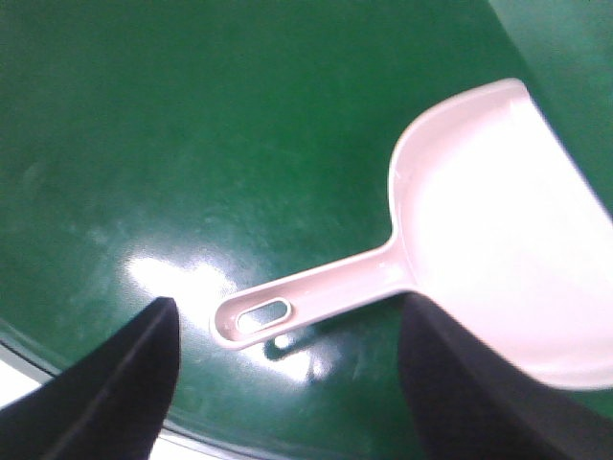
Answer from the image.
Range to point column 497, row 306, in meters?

~0.338m

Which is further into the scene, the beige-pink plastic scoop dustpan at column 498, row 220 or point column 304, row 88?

point column 304, row 88

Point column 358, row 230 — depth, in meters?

~0.372m

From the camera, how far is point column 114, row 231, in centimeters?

~39.1cm

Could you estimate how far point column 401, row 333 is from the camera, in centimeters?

~15.3cm

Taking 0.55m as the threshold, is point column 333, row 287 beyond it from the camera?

no

